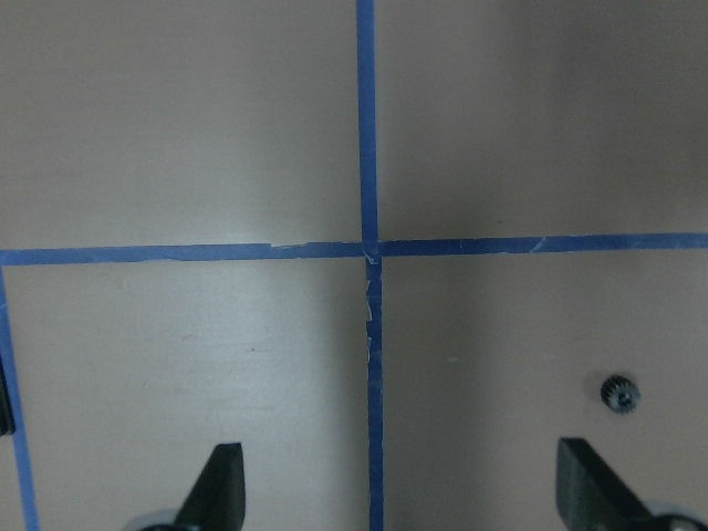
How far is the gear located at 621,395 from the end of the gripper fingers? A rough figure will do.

24 centimetres

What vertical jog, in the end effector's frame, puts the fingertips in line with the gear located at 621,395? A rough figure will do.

down 5 centimetres

